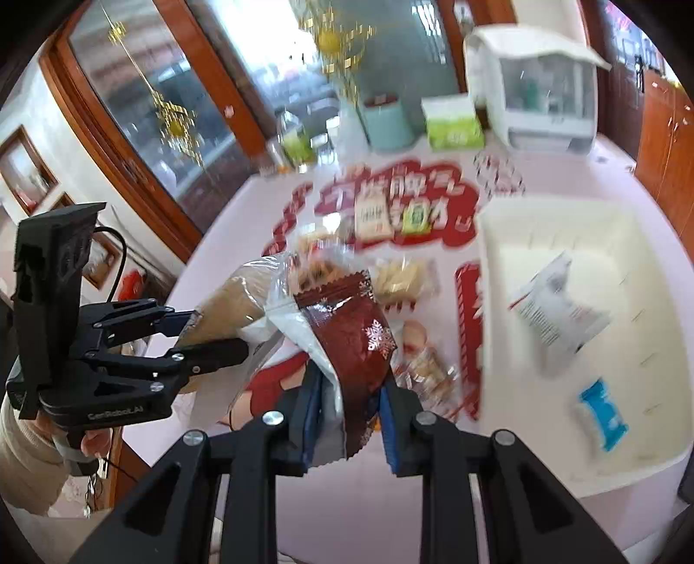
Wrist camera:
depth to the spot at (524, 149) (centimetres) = 40
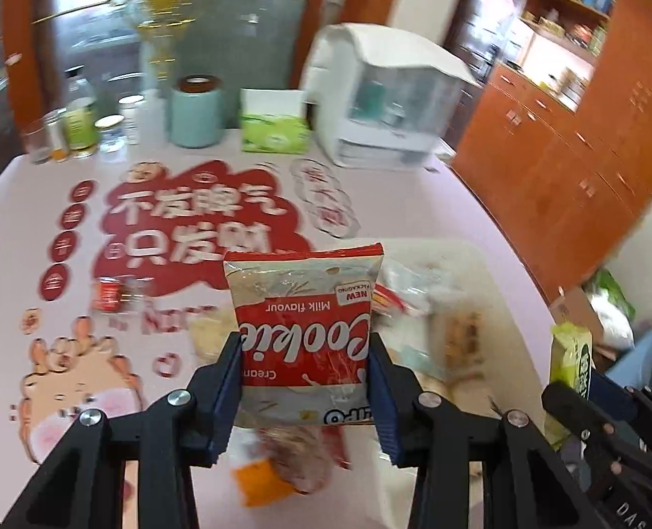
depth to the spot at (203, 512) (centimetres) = 20
